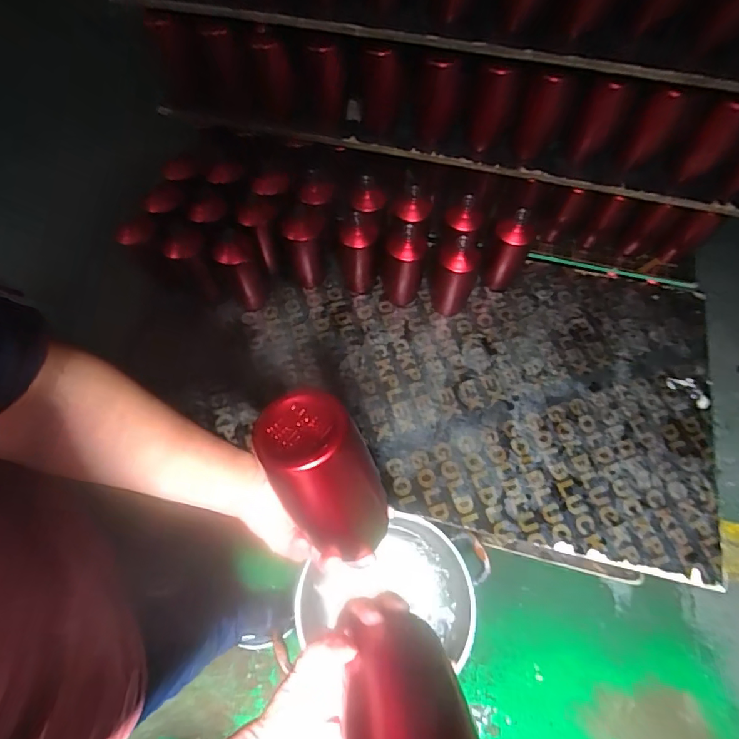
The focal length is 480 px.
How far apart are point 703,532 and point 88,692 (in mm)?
933

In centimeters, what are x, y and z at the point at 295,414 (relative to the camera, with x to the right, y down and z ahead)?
(-5.7, 3.4, 37.0)

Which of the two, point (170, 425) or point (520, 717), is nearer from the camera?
point (170, 425)

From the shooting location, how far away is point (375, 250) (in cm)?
98.5

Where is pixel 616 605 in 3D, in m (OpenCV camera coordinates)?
(0.541, 0.517, 1.086)

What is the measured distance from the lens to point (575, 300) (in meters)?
1.033

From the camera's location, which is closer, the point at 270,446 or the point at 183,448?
the point at 270,446

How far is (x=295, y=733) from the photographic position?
14.66 inches

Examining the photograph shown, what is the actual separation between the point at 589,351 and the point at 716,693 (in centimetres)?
76.0

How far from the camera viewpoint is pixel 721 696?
3.388 feet

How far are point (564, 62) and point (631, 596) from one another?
1066mm

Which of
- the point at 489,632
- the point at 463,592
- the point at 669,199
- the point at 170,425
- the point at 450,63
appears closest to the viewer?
the point at 170,425

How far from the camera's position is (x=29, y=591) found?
0.379 metres

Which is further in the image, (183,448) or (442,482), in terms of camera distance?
(442,482)

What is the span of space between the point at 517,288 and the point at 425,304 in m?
0.204

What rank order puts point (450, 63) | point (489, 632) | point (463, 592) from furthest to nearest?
1. point (489, 632)
2. point (463, 592)
3. point (450, 63)

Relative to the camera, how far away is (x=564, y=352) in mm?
995

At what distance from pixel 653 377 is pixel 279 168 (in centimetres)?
87.8

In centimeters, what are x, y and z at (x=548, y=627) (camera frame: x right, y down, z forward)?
(40.1, 57.8, 111.0)

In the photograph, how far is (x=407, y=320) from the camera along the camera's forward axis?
1.023m

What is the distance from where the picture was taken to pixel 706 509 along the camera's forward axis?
0.876m

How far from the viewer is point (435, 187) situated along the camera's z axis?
100.8 centimetres

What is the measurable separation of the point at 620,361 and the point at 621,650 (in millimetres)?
644
